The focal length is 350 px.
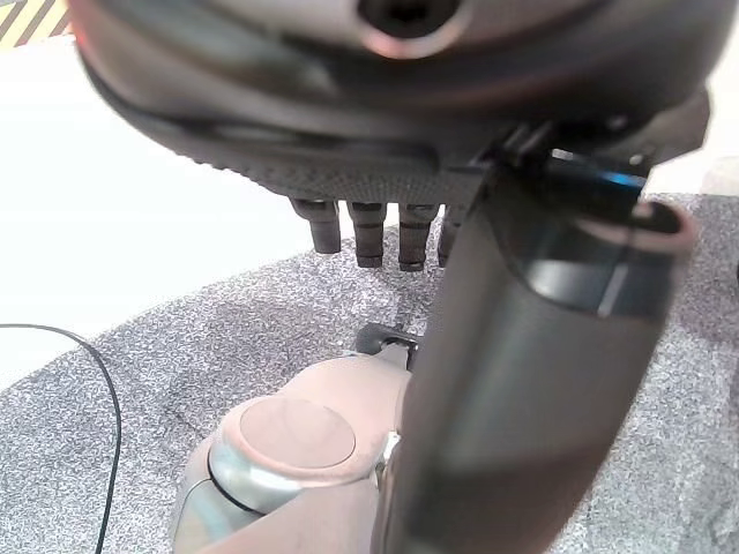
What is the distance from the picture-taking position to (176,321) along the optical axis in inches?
20.56

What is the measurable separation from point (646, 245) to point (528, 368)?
34 mm

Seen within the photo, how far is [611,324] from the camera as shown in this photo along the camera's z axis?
0.242 feet

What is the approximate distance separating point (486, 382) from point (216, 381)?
525 millimetres

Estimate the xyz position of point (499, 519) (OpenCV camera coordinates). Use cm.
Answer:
(3.1, 6.3, 9.7)

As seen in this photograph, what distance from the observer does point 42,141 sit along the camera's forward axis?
0.527m

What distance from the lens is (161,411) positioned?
51.7 centimetres

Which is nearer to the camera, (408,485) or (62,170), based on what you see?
(408,485)

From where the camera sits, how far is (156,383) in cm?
51.9

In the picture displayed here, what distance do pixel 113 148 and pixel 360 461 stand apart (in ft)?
1.970

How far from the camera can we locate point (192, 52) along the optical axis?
0.214 ft

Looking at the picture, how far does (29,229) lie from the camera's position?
525 mm

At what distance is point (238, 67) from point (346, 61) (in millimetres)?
21

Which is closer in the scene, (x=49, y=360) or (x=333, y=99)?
(x=333, y=99)

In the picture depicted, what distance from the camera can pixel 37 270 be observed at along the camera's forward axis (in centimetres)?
52.4

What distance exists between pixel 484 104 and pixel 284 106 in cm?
3.9

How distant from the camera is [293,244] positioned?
0.522 m

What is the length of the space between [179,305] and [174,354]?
0.240 ft

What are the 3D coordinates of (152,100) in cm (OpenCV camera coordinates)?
(-4.9, -4.0, 7.4)

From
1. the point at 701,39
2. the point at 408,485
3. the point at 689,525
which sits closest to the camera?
the point at 701,39

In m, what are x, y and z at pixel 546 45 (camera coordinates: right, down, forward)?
(0.028, -0.042, 0.061)

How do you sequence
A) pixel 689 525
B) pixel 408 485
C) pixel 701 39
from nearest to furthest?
1. pixel 701 39
2. pixel 408 485
3. pixel 689 525

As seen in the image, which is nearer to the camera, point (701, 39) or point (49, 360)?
point (701, 39)
